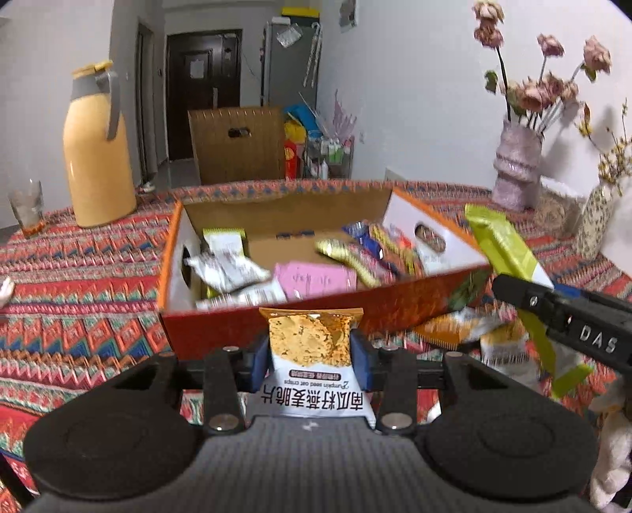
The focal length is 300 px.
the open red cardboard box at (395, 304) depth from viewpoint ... 9.6 inches
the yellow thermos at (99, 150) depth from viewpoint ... 15.3 inches
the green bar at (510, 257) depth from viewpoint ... 6.6 inches
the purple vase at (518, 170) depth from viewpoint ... 23.6 inches
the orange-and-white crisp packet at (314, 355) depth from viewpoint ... 5.2 inches
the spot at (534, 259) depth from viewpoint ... 6.9 inches
